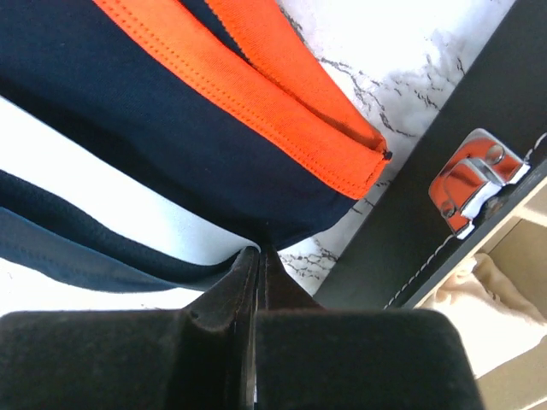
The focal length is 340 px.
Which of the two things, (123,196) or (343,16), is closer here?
(343,16)

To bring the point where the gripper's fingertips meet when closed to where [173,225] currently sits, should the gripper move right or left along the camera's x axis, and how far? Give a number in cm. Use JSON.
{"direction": "left", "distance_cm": 3.6}

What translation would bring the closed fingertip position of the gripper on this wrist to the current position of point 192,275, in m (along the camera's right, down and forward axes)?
(-0.031, 0.011, 0.002)

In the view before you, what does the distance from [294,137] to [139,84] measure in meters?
0.054

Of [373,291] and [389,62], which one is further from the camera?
[373,291]

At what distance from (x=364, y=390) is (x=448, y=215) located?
88 mm

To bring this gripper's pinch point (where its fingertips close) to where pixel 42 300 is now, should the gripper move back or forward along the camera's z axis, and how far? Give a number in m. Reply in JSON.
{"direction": "forward", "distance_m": 0.041}

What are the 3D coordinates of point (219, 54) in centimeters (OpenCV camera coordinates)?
(-1.8, -4.7, 10.3)

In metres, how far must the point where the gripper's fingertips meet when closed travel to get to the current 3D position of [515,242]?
0.117

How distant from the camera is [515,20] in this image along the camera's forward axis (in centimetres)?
10.0

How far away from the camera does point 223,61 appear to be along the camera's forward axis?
0.104 metres

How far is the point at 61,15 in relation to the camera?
9.7cm

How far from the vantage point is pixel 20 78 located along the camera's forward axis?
108 mm

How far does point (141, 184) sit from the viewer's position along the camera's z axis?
0.419 ft

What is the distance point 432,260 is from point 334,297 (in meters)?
0.068

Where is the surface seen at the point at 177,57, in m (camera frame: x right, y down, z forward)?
(-0.030, -0.046, 0.103)

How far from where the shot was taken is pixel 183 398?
0.121 ft

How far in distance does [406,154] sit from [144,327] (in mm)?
126

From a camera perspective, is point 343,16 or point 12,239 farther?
point 12,239

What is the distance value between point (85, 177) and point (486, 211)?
0.442 feet

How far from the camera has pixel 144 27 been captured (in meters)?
0.098

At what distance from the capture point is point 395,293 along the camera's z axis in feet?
0.397

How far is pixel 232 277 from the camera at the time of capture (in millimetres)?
102

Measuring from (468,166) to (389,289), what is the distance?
5.3 cm

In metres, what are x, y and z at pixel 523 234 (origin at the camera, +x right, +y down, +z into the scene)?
(0.112, 0.013, 0.150)
